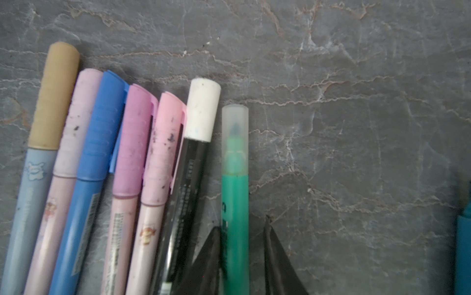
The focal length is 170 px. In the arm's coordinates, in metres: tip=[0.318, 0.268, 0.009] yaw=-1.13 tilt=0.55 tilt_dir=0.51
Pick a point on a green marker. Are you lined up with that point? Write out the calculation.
Green marker: pixel (235, 199)
Spot straight below the gripper: (239, 236)
Gap right in the image ≈ -0.001 m
Gap up in the image ≈ 0.023 m
Image right, in the arm's axes = (cos(yaw), sin(yaw)) = (cos(-1.13), sin(-1.13)) = (0.427, -0.904)
Image up, in the arm's axes = (-sin(yaw), cos(yaw)) = (0.904, 0.427)
Move = gap right × image right + gap up × image up = -0.001 × (0.427, -0.904) + 0.023 × (0.904, 0.427) = (0.020, 0.011) m
Target = tip + move = (0.318, 0.268) + (0.020, 0.011) = (0.338, 0.279) m
Length of the move = √(0.020² + 0.011²) = 0.023 m
Lined up (within 0.02 m)? 0.023 ≥ 0.02, so no
